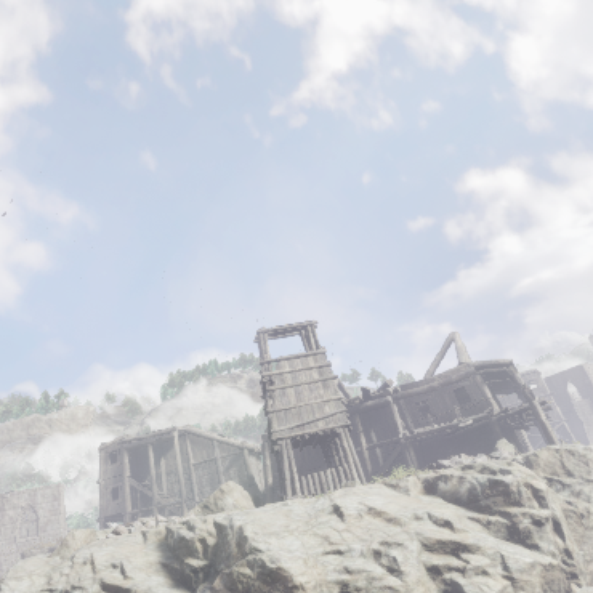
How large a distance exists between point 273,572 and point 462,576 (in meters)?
5.51

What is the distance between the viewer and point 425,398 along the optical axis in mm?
31860

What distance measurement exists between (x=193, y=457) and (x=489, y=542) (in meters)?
31.8

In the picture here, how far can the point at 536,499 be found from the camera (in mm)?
17711

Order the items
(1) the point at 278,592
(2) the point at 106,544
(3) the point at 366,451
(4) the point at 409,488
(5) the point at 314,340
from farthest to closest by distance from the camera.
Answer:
(3) the point at 366,451 → (5) the point at 314,340 → (4) the point at 409,488 → (2) the point at 106,544 → (1) the point at 278,592

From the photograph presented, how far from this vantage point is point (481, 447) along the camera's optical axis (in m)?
29.8

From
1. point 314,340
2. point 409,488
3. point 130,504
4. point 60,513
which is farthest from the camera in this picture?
point 60,513

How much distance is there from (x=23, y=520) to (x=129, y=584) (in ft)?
157

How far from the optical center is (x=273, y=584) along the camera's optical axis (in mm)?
13587

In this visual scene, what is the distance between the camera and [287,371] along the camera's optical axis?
84.5ft

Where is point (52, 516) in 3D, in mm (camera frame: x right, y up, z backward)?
(-23625, -21292, -49566)

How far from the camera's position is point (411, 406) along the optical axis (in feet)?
106

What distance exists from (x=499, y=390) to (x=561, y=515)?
69.1 ft

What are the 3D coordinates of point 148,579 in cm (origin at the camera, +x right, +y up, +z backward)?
(-439, -828, -1537)

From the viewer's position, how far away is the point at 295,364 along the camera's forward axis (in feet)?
85.6

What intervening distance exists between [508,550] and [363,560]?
181 inches

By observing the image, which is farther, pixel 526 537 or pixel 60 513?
pixel 60 513

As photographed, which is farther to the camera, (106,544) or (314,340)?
(314,340)

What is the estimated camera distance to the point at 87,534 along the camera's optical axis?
58.9 ft

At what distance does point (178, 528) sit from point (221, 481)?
2697cm

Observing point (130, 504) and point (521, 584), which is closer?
point (521, 584)

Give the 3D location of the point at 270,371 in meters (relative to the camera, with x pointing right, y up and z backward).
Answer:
(-1.44, -3.82, -25.94)

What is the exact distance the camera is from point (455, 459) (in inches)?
863
